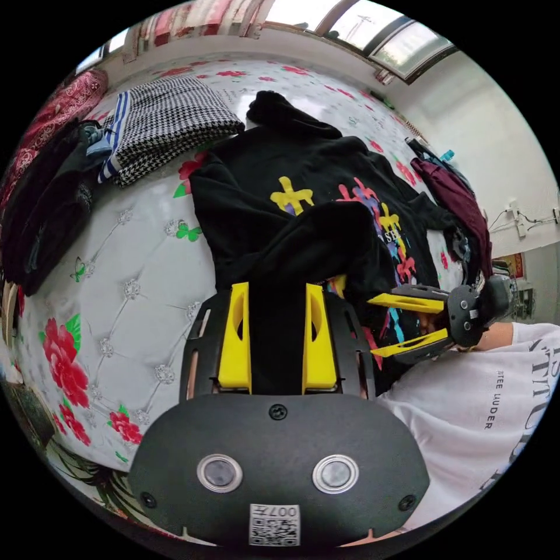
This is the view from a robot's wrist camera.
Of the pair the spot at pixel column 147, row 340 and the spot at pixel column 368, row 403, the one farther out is the spot at pixel column 147, row 340.
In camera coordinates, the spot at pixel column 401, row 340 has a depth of 30 centimeters.
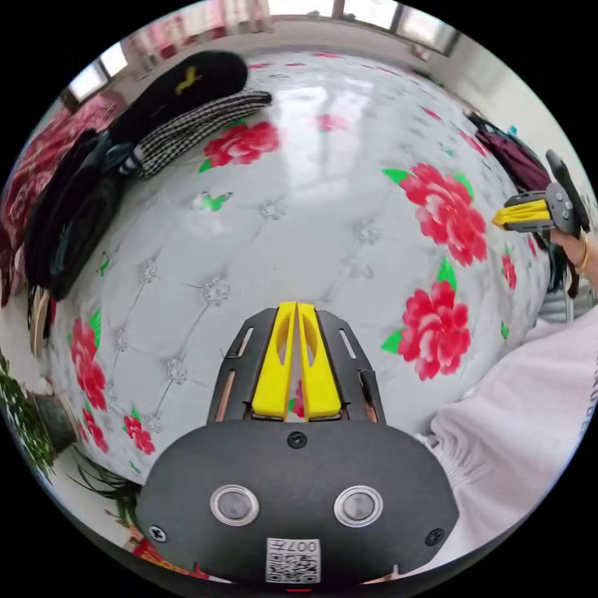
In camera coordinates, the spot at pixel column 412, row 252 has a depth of 19 centimeters.
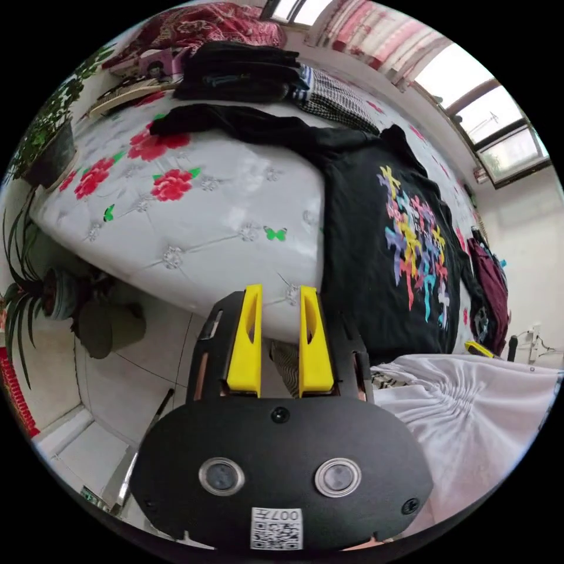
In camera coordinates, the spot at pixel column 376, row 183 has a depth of 32 centimeters.
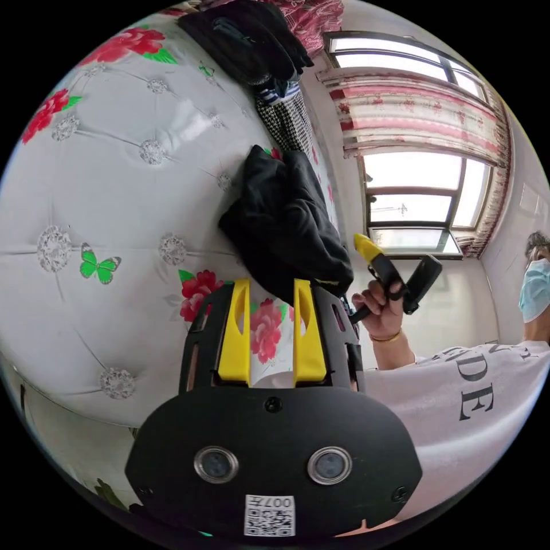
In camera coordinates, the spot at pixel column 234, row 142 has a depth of 21 centimeters.
